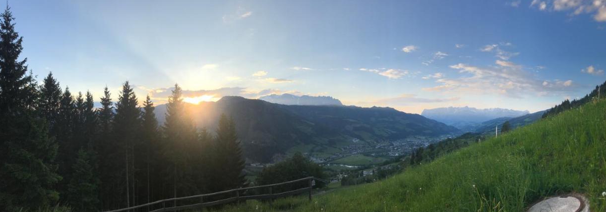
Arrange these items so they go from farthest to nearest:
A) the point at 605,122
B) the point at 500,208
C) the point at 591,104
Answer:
the point at 591,104 → the point at 605,122 → the point at 500,208

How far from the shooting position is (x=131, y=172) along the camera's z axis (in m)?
37.1

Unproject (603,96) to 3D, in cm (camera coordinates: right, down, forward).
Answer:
(1541, -51, 1394)

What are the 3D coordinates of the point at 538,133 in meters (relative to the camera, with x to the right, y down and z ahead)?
(6.87, 0.80, 7.93)

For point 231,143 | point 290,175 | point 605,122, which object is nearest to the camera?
point 605,122

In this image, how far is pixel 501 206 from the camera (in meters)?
4.29

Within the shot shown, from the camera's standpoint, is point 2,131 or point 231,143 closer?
point 2,131

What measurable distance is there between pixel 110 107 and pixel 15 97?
2930cm

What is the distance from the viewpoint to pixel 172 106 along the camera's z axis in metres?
38.8

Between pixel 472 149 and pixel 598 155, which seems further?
pixel 472 149

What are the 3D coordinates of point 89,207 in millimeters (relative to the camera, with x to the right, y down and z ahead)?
(-24884, 11783, 31250)

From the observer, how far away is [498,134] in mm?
12144

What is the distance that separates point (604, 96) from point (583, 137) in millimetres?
12309

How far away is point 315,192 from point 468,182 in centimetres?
4456

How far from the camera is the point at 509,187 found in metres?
4.51

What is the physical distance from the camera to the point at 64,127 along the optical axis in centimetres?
4025

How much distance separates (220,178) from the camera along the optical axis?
41.8 metres

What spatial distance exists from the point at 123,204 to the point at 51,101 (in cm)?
2080

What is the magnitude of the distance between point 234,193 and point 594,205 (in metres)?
43.2

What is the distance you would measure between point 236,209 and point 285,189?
125 feet

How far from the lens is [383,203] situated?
7.85m

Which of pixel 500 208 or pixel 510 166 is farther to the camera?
pixel 510 166

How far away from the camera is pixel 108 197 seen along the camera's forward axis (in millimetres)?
37653
